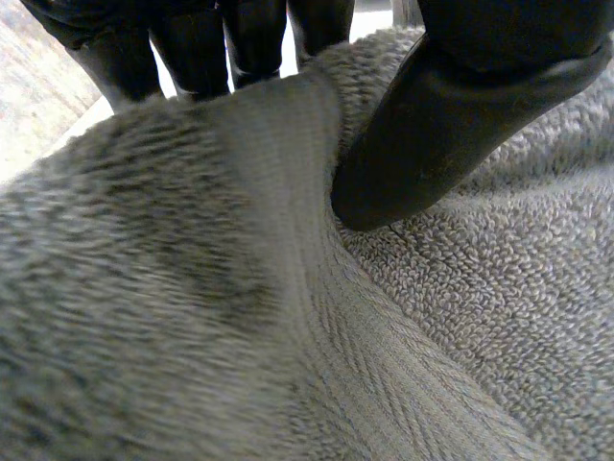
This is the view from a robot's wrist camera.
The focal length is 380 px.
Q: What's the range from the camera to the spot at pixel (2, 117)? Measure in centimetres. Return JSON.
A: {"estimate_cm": 43.3}
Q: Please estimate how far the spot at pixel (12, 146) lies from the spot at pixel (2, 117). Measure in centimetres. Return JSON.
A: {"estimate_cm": 3.3}
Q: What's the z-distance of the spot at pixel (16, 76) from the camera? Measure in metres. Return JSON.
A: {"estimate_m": 0.438}
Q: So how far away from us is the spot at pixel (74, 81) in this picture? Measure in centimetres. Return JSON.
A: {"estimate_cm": 48.5}
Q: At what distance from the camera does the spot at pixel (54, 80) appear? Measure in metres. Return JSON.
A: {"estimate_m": 0.467}
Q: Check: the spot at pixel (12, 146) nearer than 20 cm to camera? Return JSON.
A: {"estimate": false}
